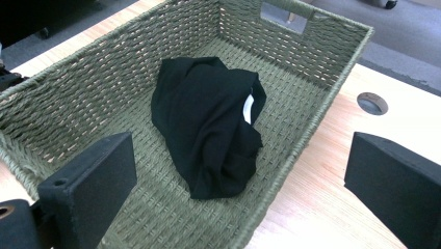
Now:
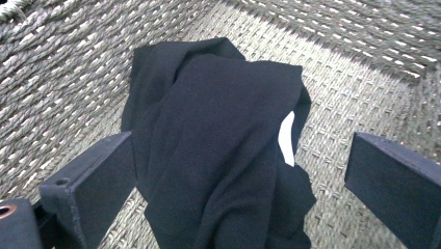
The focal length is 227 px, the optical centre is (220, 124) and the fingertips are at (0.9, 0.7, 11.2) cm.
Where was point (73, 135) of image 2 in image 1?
[120, 107]
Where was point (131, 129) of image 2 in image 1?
[157, 104]
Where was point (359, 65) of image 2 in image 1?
[300, 80]
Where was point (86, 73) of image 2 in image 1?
[136, 69]
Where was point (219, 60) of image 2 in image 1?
[212, 67]
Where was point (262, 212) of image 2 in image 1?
[227, 135]
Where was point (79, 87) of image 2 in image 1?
[131, 77]
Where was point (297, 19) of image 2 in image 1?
[264, 50]
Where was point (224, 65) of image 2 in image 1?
[214, 69]
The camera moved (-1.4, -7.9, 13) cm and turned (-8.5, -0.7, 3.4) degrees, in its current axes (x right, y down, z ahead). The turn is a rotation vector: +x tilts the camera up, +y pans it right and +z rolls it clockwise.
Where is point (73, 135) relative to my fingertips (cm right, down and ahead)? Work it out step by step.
In image 1: (120, 107)
Lens distortion: small
Without the rotation = (120, 107) rotated by (8.5, 0.7, -3.4) degrees = (119, 79)
Shift in y = 79 − 135 = -56 px
Pixels from centre = 79 − 124 = -45 px
Depth = (focal length × move down − pixels from centre × move ahead) ÷ shift = (227 × (-7.9) − (-45) × 13) ÷ (-56) = (-1793.3 − (-585)) ÷ (-56) = -1208.3 ÷ (-56) = 21.6 cm
Right of the camera ≈ -14.1 cm
Down from the camera ≈ 1.1 cm
From the fingertips = (right, down, depth) − fingertips = (-14.1, 1.1, 21.6) − (0.9, 0.7, 11.2) = (-15.0, 0.4, 10.4) cm
Would closing now pinch that exact spot? no
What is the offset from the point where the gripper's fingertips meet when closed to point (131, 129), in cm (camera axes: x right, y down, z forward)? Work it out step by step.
In image 1: (157, 104)
Lens distortion: small
Without the rotation = (157, 104) rotated by (8.5, 0.7, -3.4) degrees = (156, 73)
Shift in y = 73 − 129 = -56 px
Pixels from centre = 73 − 124 = -51 px
Depth = (focal length × move down − pixels from centre × move ahead) ÷ shift = (227 × (-7.9) − (-51) × 13) ÷ (-56) = (-1793.3 − (-663)) ÷ (-56) = -1130.3 ÷ (-56) = 20.2 cm
Right of the camera = (x − centre x) × depth ÷ focal length = (131 − 220) × 20.2 ÷ 227 = -7.9 cm
Down from the camera = (y − centre y) × depth ÷ focal length = (129 − 124) × 20.2 ÷ 227 = 0.4 cm
From the fingertips = (right, down, depth) − fingertips = (-7.9, 0.4, 20.2) − (0.9, 0.7, 11.2) = (-8.8, -0.3, 9.0) cm
Would closing now pinch that exact spot? no
